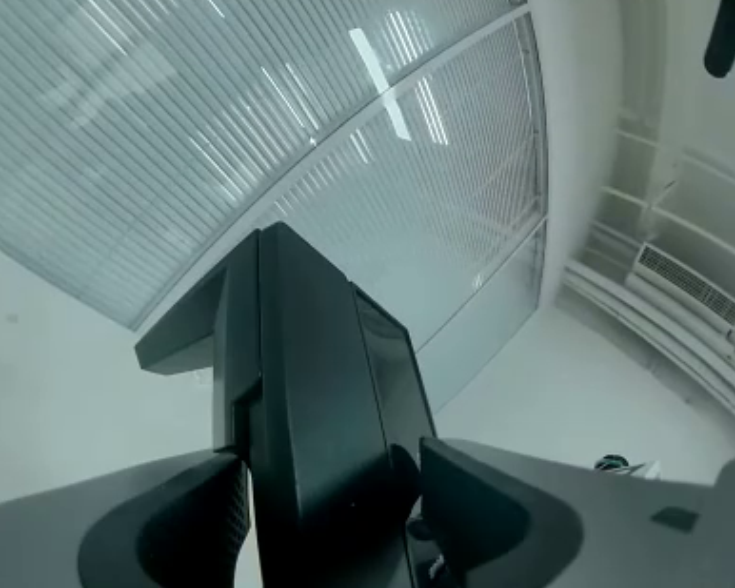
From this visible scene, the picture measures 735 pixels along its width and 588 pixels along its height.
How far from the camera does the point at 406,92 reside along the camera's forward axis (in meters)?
0.566

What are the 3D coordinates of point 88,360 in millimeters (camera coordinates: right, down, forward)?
(-450, 106, 332)

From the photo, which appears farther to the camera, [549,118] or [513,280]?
[513,280]

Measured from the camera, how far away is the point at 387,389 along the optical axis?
0.448 feet

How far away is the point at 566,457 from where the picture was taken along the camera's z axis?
1.160m

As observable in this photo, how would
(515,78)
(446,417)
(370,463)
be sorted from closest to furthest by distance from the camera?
(370,463), (515,78), (446,417)

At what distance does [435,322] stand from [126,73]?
3.403 ft

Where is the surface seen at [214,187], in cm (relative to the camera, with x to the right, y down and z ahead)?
(-28.1, -20.4, 47.3)

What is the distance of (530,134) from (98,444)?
127.1 cm

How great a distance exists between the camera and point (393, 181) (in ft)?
2.180

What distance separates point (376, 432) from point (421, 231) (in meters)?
0.718

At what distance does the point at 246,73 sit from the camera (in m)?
0.393

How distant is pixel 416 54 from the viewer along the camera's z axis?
0.535 meters

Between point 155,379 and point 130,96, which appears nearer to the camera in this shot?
point 130,96

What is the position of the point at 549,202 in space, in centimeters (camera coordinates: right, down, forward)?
(68.1, -34.0, 98.2)

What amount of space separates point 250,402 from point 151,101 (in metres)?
0.509

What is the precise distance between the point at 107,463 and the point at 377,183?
0.725 metres

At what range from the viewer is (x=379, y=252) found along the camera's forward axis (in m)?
0.744

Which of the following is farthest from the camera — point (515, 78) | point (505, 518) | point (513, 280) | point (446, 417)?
point (446, 417)

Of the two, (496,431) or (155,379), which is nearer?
(155,379)

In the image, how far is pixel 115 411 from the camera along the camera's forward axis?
323 mm

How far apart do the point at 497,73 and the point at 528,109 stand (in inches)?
7.33

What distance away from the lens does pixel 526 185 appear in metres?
0.923
